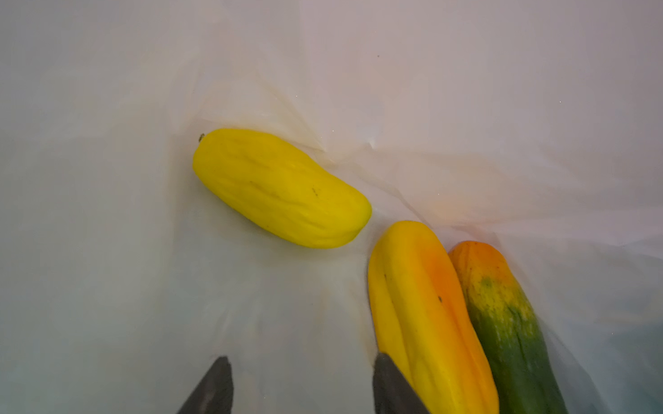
> Checking: how far is the long yellow-orange fruit @ <427, 323> from my camera right now?
It's about 173 mm away.
> Is distance camera to the point at <316, 272> smaller than 300 mm? Yes or no?
Yes.
> Point to a green-orange fruit, then give the depth in mm.
<516, 356>, 187 mm
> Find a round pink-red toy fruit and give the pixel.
I can't tell, because I don't see any round pink-red toy fruit.
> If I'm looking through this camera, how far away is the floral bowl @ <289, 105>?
I can't see the floral bowl here.
> long yellow fruit visible? Yes or no?
Yes.
